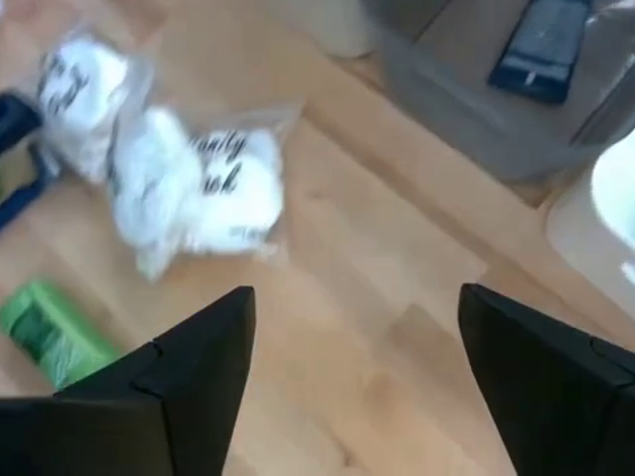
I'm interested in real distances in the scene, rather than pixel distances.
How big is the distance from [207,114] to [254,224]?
9.7 cm

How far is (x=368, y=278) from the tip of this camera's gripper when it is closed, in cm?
15.1

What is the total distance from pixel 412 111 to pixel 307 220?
0.096 meters

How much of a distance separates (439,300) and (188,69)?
233mm

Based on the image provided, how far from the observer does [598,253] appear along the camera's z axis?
19.6cm

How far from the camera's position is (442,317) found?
24.8 cm

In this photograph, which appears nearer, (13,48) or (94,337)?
(94,337)

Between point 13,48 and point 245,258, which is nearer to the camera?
point 245,258

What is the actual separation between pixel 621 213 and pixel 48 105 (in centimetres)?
36.0

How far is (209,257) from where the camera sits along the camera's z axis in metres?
0.278

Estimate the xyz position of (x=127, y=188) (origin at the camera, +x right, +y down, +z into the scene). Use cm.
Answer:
(-10.3, -2.7, 23.6)

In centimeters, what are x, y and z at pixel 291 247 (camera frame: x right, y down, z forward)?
(-1.6, 0.6, 27.0)

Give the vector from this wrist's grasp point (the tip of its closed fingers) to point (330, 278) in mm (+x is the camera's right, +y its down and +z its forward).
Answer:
(-5, 6, 154)

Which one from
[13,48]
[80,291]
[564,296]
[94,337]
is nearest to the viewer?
[564,296]

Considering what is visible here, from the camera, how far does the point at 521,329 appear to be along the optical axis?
0.275 ft

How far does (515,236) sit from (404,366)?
0.100 metres

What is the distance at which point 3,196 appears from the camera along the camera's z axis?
0.311 m

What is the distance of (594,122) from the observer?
0.828 feet

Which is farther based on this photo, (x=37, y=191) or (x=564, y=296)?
(x=37, y=191)

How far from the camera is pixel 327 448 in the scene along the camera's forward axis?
0.802ft

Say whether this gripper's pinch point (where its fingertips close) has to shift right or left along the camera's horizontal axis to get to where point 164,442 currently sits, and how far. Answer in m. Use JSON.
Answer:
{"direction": "left", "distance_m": 0.034}

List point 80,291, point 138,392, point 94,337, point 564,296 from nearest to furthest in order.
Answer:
point 138,392
point 564,296
point 94,337
point 80,291

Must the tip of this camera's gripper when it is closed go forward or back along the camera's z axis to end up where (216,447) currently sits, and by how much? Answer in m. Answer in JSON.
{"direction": "back", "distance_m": 0.028}

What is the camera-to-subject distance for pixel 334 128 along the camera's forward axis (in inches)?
11.06

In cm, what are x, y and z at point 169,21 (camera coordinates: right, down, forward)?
(-10.9, -16.0, 31.8)

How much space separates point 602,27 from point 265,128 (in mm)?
221

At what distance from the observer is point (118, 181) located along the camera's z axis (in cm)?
23.9
